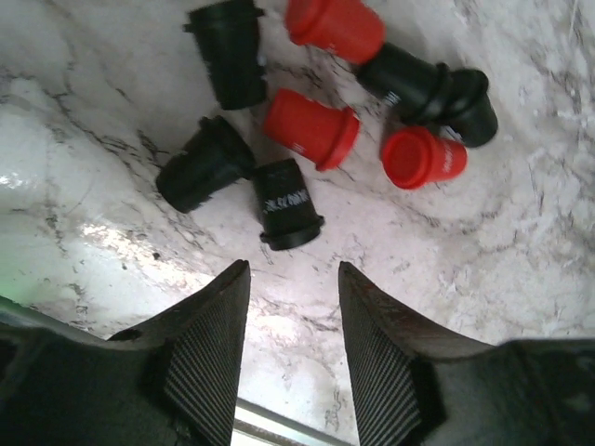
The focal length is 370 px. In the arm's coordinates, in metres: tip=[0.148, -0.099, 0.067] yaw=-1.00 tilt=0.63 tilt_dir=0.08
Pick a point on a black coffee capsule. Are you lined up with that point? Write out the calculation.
Black coffee capsule: at (292, 223)
Where the gripper would land if lowered vertically: (259, 235)
Error right in the image ≈ 0.015 m
Error up in the image ≈ 0.006 m
Image right, in the arm's axes = (cos(yaw), sin(yaw)) = (cos(-1.00), sin(-1.00)) = (0.540, -0.841)
Image up, in the arm's axes = (-sin(yaw), cos(yaw)) = (0.841, 0.540)
Move = error right * image right + error up * image up = 0.015 * (0.540, -0.841) + 0.006 * (0.841, 0.540) = (0.013, -0.009) m
Target = tip + move = (0.148, -0.099) + (0.013, -0.009) = (0.161, -0.108) m
Distance to move = sqrt(0.013^2 + (-0.009)^2) = 0.016 m
Lined up (within 0.02 m)? 0.016 < 0.02, so yes
